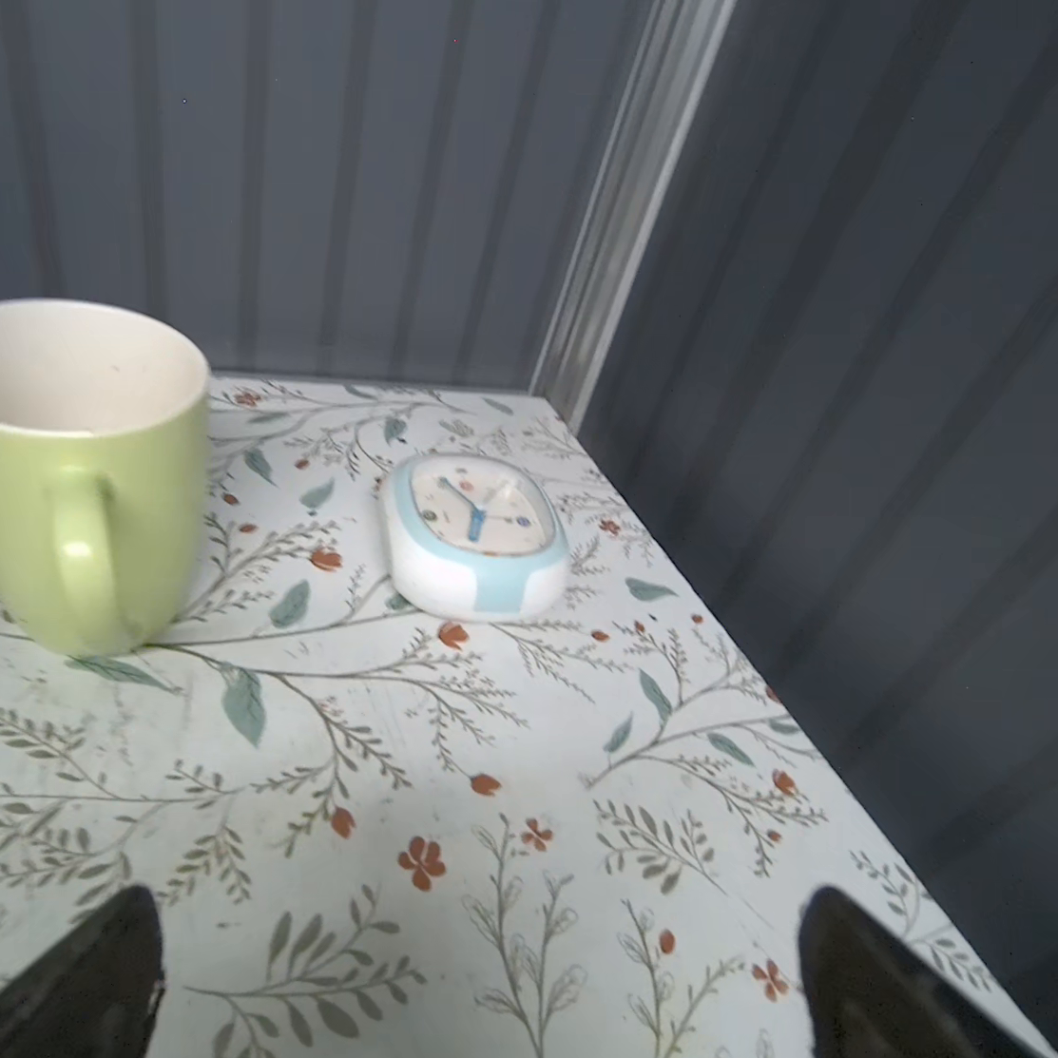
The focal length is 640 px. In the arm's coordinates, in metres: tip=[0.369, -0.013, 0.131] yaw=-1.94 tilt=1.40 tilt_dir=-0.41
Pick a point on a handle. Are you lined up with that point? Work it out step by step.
Handle: pixel (81, 492)
Going straight down, the gripper lands: below the image
Error right in the image ≈ -0.106 m
Error up in the image ≈ 0.109 m
Image right, in the arm's axes = (cos(yaw), sin(yaw)) = (cos(-1.94), sin(-1.94)) = (-0.361, -0.933)
Image up, in the arm's axes = (-sin(yaw), cos(yaw)) = (0.933, -0.361)
Move = error right * image right + error up * image up = -0.106 * (-0.361, -0.933) + 0.109 * (0.933, -0.361) = (0.140, 0.060) m
New position = tip + move = (0.369, -0.013) + (0.140, 0.060) = (0.509, 0.047) m
Distance to move = sqrt(0.140^2 + 0.060^2) = 0.152 m
Lined up (within 0.02 m)? 0.152 >= 0.02, so no
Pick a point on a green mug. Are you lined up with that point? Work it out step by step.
Green mug: pixel (55, 390)
Going straight down, the gripper lands: below the image
Error right in the image ≈ -0.149 m
Error up in the image ≈ 0.178 m
Image right, in the arm's axes = (cos(yaw), sin(yaw)) = (cos(-1.94), sin(-1.94)) = (-0.361, -0.933)
Image up, in the arm's axes = (-sin(yaw), cos(yaw)) = (0.933, -0.361)
Move = error right * image right + error up * image up = -0.149 * (-0.361, -0.933) + 0.178 * (0.933, -0.361) = (0.220, 0.075) m
New position = tip + move = (0.369, -0.013) + (0.220, 0.075) = (0.589, 0.062) m
Distance to move = sqrt(0.220^2 + 0.075^2) = 0.232 m
Lined up (within 0.02 m)? 0.232 >= 0.02, so no
